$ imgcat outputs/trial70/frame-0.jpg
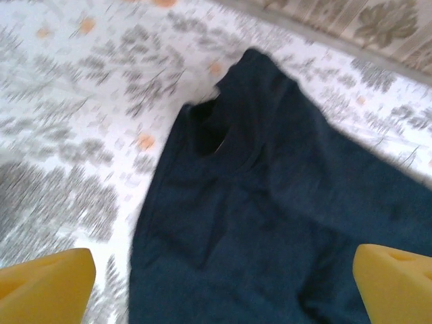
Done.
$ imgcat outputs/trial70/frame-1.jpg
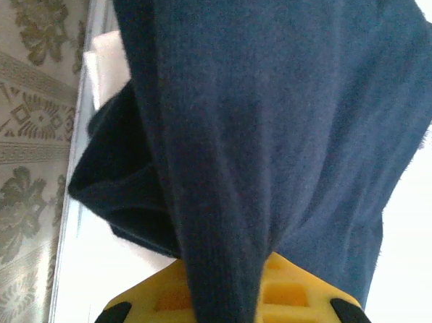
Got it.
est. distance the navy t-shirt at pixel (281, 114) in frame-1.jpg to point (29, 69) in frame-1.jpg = 18.1 cm.
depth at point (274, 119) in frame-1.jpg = 9.4 cm.
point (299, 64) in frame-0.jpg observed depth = 30.0 cm.
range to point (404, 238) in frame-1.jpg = 25.0 cm.
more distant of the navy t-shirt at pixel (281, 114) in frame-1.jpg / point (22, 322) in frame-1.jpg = Point (22, 322) in frame-1.jpg.
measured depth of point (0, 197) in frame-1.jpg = 18.1 cm.
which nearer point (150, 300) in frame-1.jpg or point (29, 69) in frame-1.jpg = Point (150, 300) in frame-1.jpg.
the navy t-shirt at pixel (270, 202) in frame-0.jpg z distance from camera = 23.4 cm.
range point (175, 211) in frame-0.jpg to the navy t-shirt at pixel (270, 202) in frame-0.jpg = 8.4 cm.
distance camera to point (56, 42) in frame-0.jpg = 25.8 cm.
